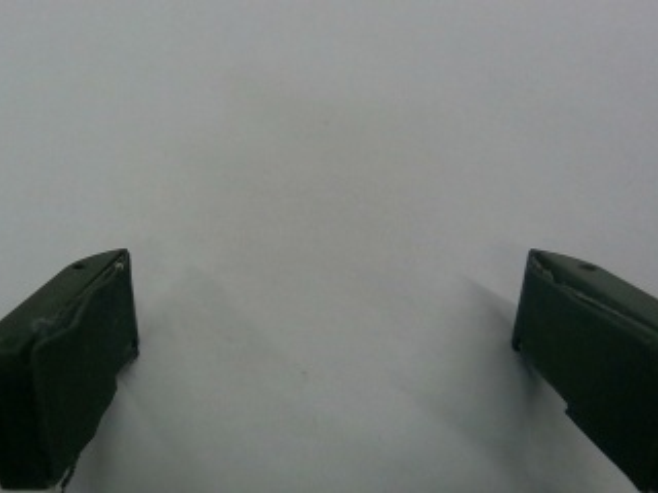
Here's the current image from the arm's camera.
Checking pixel column 184, row 241 against pixel column 469, row 35, the one with less depth is pixel column 184, row 241.
Pixel column 527, row 459 is at a depth of 9.8 cm.
Measured in 3D, the distance from pixel column 418, row 397 to pixel column 408, row 415 is 0.5 cm.
Straight-line distance, pixel column 184, row 241 to pixel column 469, row 35: 12.1 cm.
Measured from the camera, pixel column 418, row 397 is 10.1 cm away.
From the lens, pixel column 124, row 444 is about 9.0 cm away.
